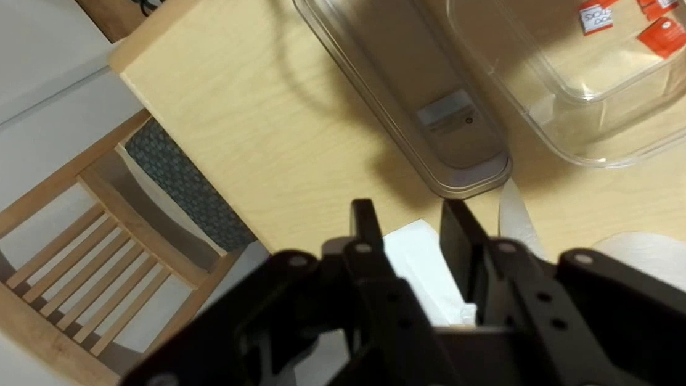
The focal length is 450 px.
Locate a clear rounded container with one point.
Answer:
(598, 161)

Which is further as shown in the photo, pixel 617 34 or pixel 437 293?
pixel 437 293

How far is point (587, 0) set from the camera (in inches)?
13.90

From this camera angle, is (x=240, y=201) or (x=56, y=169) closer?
(x=240, y=201)

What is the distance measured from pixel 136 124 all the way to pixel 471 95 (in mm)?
1044

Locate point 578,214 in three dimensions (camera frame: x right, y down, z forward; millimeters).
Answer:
(238, 21, 465)

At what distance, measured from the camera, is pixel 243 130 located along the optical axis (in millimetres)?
529

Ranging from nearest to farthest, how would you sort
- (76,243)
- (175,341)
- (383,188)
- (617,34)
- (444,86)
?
(175,341)
(617,34)
(444,86)
(383,188)
(76,243)

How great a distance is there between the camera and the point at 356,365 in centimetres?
8.9

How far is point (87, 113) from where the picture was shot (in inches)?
48.59

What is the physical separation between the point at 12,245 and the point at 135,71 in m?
0.717

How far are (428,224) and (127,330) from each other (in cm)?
93.2

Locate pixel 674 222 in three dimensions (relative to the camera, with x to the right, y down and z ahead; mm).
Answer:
(315, 28, 440)

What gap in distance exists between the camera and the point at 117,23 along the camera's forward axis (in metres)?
1.316

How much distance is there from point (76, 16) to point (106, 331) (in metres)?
0.890

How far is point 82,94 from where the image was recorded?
1.236 meters

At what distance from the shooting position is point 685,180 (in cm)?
41.2

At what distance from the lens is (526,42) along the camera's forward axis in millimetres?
384
